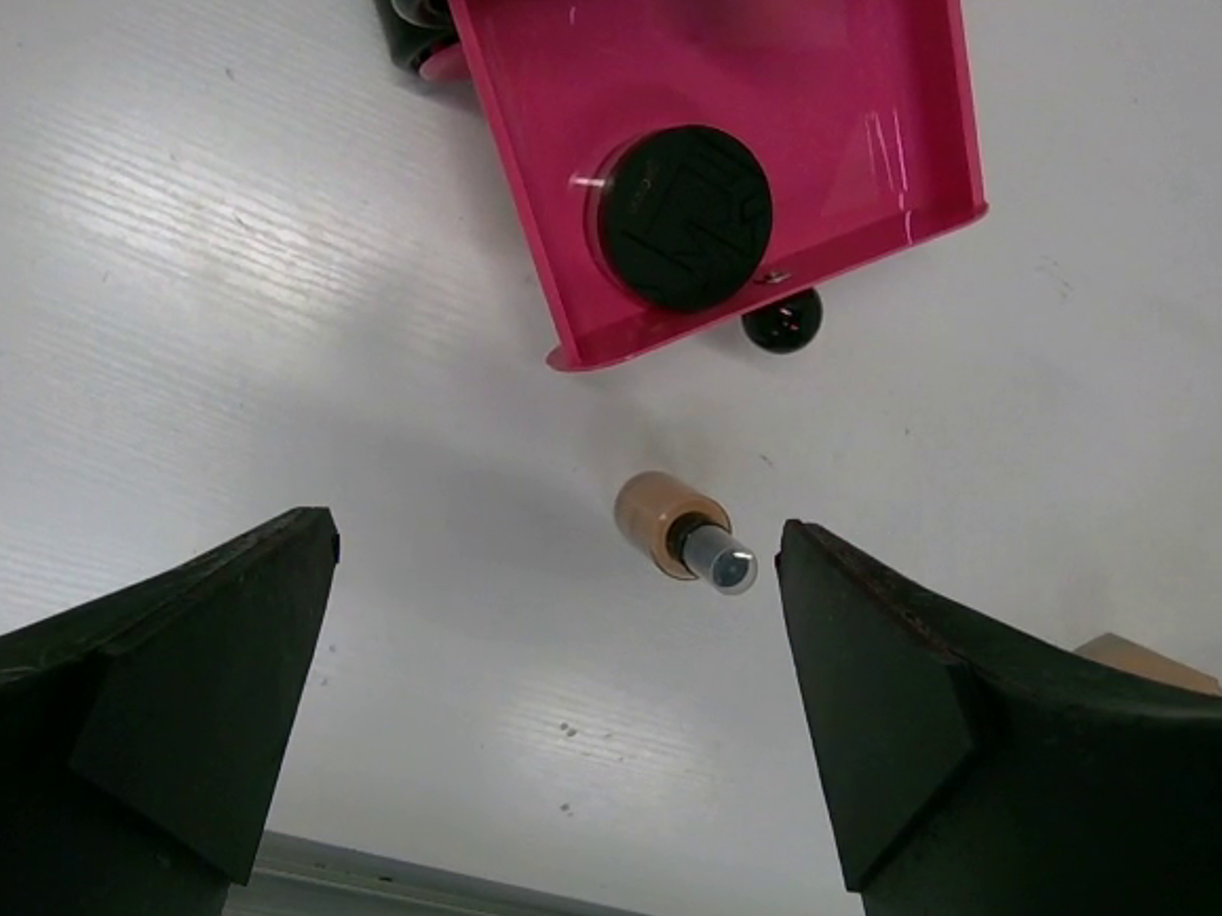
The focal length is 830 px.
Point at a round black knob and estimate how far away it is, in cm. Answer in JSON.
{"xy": [784, 326], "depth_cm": 30.4}
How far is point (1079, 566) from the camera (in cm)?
45.7
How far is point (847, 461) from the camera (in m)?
0.411
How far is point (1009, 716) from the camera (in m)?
0.069
